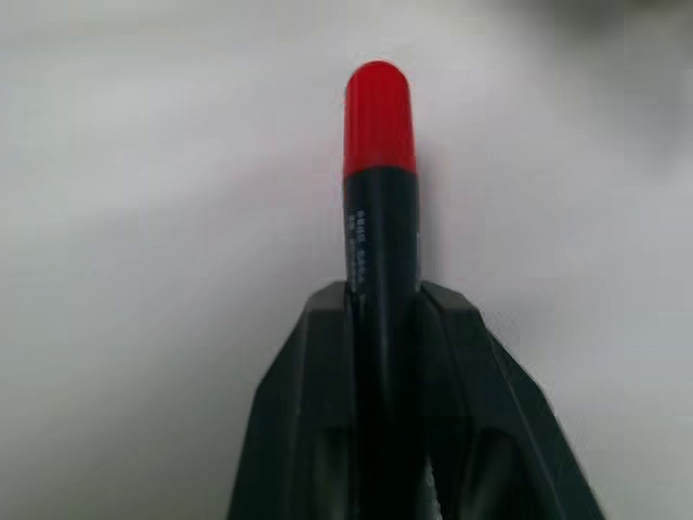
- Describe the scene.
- Two dark gripper jaws hold a black marker with a red end pointing up and away from the gripper. Small pale lettering runs along its barrel. The background is a blurry, plain whitish-grey surface with a darker smudge in the upper right corner.
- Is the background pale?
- Yes, it is a whitish-grey.
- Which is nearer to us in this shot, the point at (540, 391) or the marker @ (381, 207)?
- the point at (540, 391)
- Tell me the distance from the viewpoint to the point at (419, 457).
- around 7 centimeters
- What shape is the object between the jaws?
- A long, thin cylinder with a rounded end.
